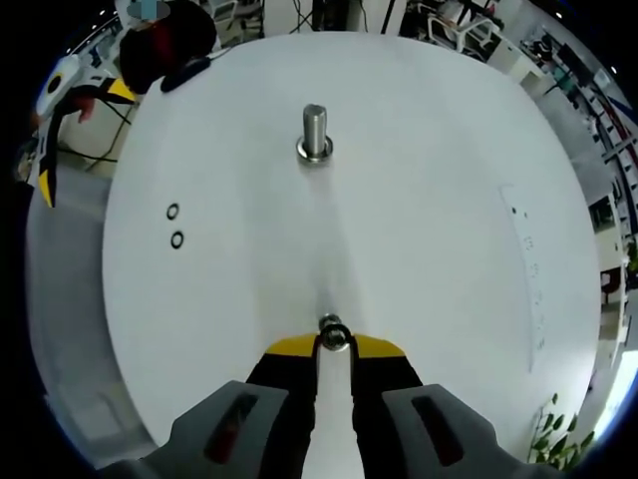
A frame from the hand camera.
Q1. I want to know how far the table located at (420, 231) is from the camera.
Options: 19.5 cm | 29.7 cm
A1. 19.5 cm

Q2. Tell me the distance from the camera to the small bolt located at (332, 329).
Options: 22.0 cm | 12.3 cm
A2. 12.3 cm

Q3. Range to the point at (425, 155)?
Options: 34.8 cm | 21.7 cm
A3. 21.7 cm

Q4. Which has the larger depth value, the point at (358, 348) or the point at (316, 273)?
Options: the point at (316, 273) | the point at (358, 348)
A4. the point at (316, 273)

